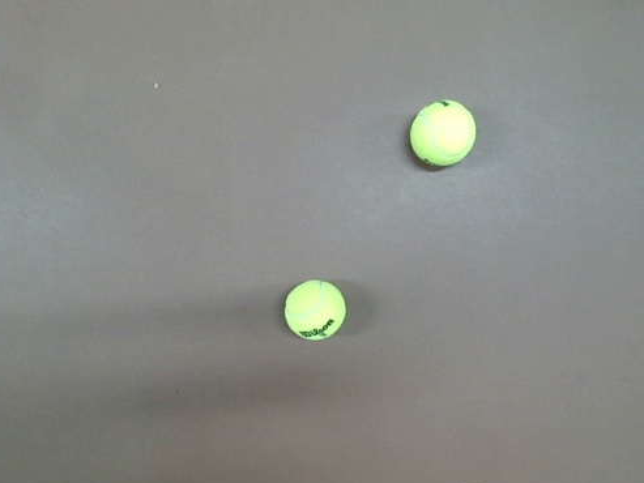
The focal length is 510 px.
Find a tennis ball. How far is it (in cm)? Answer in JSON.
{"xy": [443, 131], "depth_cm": 51.6}
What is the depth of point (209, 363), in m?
0.626
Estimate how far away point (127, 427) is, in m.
0.644
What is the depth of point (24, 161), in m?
0.591
